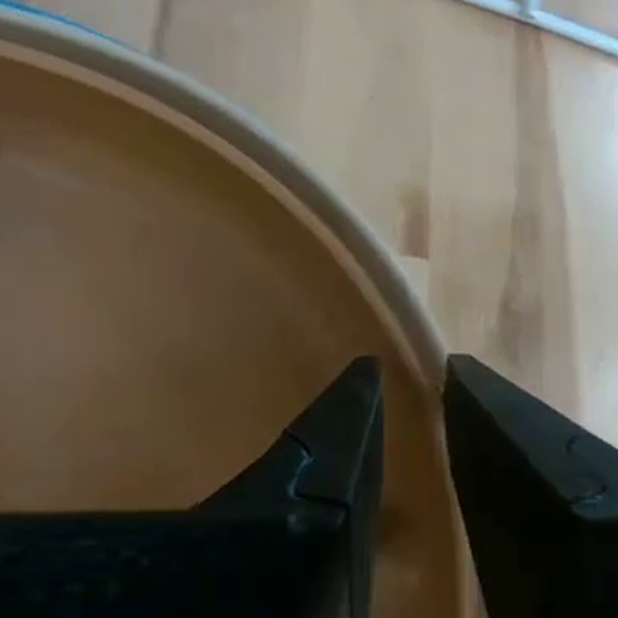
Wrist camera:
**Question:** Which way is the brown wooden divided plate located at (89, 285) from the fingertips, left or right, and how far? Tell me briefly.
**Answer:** About 7.4 cm to the left.

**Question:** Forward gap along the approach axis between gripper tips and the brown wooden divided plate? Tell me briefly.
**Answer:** Estimated 2.8 cm.

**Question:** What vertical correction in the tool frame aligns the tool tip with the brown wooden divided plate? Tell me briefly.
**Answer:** You need 0.8 cm up.

